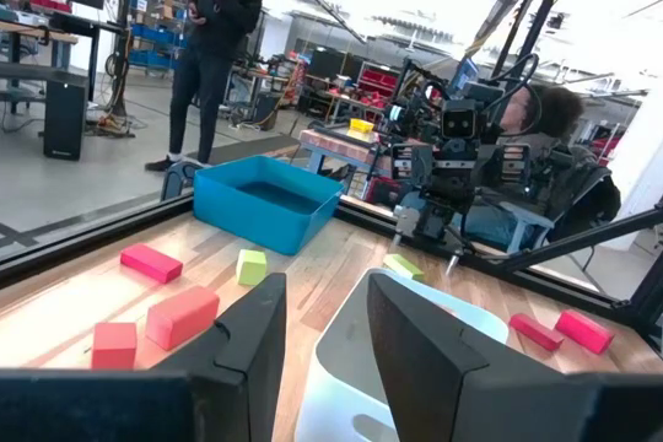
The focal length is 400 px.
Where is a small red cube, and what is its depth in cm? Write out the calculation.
Position in the image: (145, 259)
Endpoints: (125, 250), (178, 275)
Size in the image = √((178 - 125)² + (275 - 250)²) = 59 px
True size ≈ 6.5 cm
Depth = focal length · true size / size in the image = 400 · 6.5 / 59 = 44.1 cm
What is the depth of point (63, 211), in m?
2.310
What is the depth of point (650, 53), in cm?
370.3
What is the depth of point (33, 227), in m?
2.075
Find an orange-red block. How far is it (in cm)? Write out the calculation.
Position in the image: (181, 317)
Endpoints: (146, 335), (219, 299)
Size in the image = √((219 - 146)² + (335 - 299)²) = 81 px
True size ≈ 7.0 cm
Depth = focal length · true size / size in the image = 400 · 7.0 / 81 = 34.6 cm
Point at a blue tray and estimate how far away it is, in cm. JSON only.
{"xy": [243, 200], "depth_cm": 55.7}
